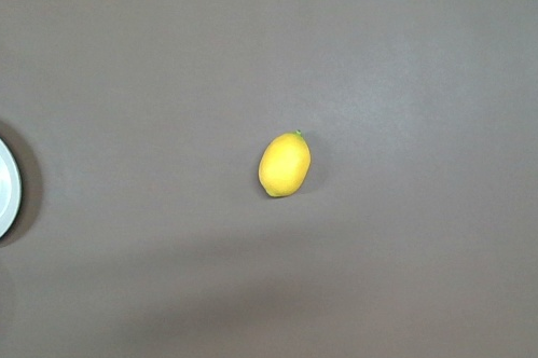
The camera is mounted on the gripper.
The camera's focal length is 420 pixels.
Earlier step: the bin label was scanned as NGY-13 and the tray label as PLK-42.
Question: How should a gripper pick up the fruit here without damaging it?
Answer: Grip it gently around its middle.

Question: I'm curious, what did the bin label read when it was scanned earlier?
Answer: NGY-13

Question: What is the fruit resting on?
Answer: The lemon is resting on a plain grey-brown surface.

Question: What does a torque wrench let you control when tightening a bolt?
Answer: How much turning force is applied.

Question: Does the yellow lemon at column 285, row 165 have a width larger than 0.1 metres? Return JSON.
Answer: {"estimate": false}

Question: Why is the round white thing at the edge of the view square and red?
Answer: It isn't; it's white with a curved edge.

